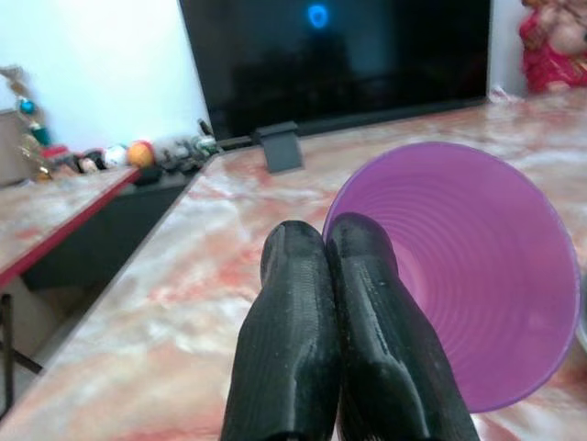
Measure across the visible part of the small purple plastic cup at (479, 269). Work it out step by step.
Actual size ≈ 7.4 cm
Endpoints: (383, 154), (559, 365)
Apparent size = sqrt((559 - 383)^2 + (365 - 154)^2) = 275 px
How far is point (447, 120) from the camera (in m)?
0.780
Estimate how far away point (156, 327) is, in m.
0.327
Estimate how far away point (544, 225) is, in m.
0.113
